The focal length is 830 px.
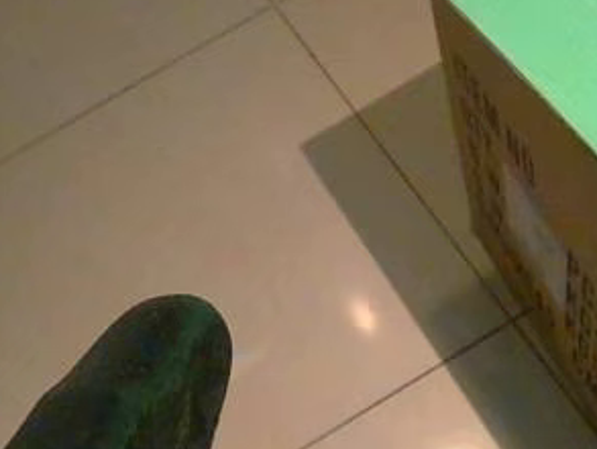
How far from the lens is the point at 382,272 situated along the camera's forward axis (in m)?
0.84

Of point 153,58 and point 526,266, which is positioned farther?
point 153,58

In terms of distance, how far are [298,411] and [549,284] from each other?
0.29 meters

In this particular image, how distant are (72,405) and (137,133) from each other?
0.94 meters

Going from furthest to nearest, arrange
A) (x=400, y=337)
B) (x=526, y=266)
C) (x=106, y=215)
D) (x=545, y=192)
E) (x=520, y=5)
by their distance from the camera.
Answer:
(x=106, y=215)
(x=400, y=337)
(x=526, y=266)
(x=545, y=192)
(x=520, y=5)

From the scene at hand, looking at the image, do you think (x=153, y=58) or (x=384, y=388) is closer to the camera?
(x=384, y=388)

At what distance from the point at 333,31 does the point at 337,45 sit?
0.072 feet

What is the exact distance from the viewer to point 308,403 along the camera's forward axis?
2.598ft

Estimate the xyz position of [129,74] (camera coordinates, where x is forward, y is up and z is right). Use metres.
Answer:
(1.039, 0.180, -0.205)

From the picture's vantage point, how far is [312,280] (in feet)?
2.80

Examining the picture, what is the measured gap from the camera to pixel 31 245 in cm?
95.7

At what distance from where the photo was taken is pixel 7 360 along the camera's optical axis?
0.90 meters

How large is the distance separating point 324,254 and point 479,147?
259 mm

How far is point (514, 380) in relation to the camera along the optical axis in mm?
753

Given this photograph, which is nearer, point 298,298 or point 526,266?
point 526,266

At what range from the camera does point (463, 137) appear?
69.7 cm

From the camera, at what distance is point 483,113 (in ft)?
1.91

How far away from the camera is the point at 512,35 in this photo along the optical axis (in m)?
0.30

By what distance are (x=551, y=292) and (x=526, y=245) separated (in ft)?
0.14

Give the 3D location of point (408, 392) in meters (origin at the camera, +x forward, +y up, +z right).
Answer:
(0.772, -0.163, 0.105)

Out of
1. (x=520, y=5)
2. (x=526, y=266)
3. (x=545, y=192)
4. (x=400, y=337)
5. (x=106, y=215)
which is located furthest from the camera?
(x=106, y=215)

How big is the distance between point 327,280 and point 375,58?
0.916 ft

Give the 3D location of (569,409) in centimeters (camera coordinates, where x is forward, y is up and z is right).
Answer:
(72.5, -17.0, 24.9)
